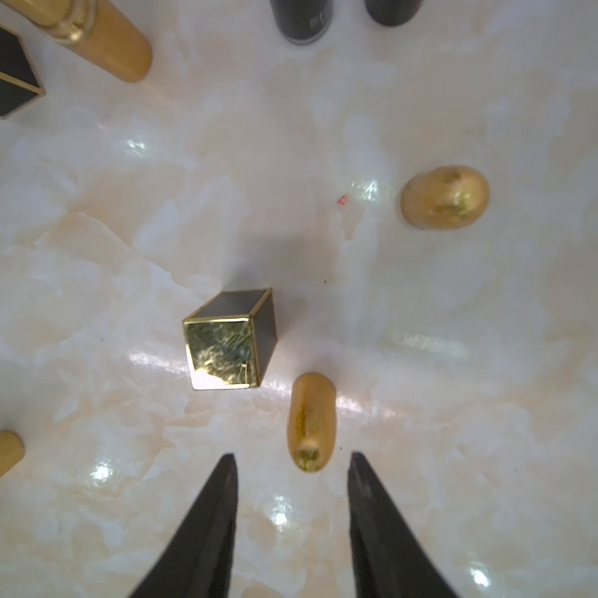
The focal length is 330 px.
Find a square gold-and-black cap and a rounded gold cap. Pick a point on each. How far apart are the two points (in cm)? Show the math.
Square gold-and-black cap: at (229, 340), depth ≈ 10.4 cm
Rounded gold cap: at (312, 422), depth ≈ 11.4 cm
Gap across the image ≈ 3.8 cm
Depth gap = 11.4 - 10.4 = 1.0 cm
Distance = sqrt(gap across the image^2 + depth gap^2) = sqrt(3.8^2 + 1.0^2) = 3.9 cm
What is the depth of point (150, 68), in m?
0.13
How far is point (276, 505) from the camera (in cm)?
15.6
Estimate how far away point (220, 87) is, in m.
0.12
